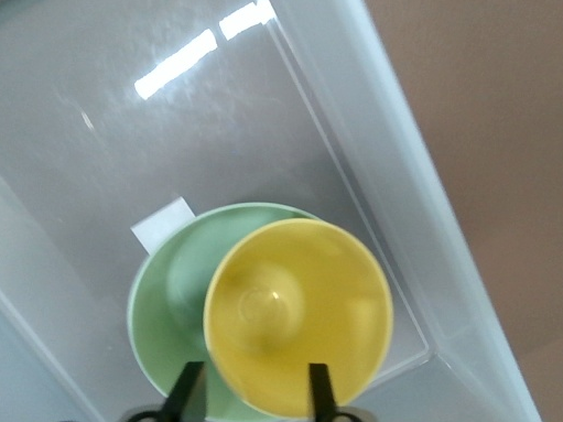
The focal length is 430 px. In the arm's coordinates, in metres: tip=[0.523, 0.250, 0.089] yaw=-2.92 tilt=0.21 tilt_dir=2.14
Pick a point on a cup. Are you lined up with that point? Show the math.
Cup: pixel (296, 317)
Spot straight below the gripper: (254, 300)
Error right in the image: about 0.024 m
Error up in the image: about -0.008 m
Image right, in the arm's axes = (cos(yaw), sin(yaw)) = (cos(-2.92), sin(-2.92)) = (-0.976, -0.220)
Image up, in the arm's axes = (-sin(yaw), cos(yaw)) = (0.220, -0.976)
Move = error right * image right + error up * image up = 0.024 * (-0.976, -0.220) + (-0.008) * (0.220, -0.976) = (-0.025, 0.003) m
Goal = tip + move = (0.523, 0.250) + (-0.025, 0.003) = (0.498, 0.253) m
Length of the move = sqrt((-0.025)^2 + 0.003^2) = 0.025 m
Lined up (within 0.02 m)? 0.025 >= 0.02, so no
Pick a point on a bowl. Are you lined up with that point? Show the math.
Bowl: pixel (164, 309)
Spot straight below the gripper: (254, 300)
Error right in the image: about -0.051 m
Error up in the image: about -0.006 m
Image right, in the arm's axes = (cos(yaw), sin(yaw)) = (cos(-2.92), sin(-2.92)) = (-0.976, -0.220)
Image up, in the arm's axes = (-sin(yaw), cos(yaw)) = (0.220, -0.976)
Move = error right * image right + error up * image up = -0.051 * (-0.976, -0.220) + (-0.006) * (0.220, -0.976) = (0.048, 0.017) m
Goal = tip + move = (0.523, 0.250) + (0.048, 0.017) = (0.571, 0.267) m
Length of the move = sqrt(0.048^2 + 0.017^2) = 0.051 m
Lined up (within 0.02 m)? 0.051 >= 0.02, so no
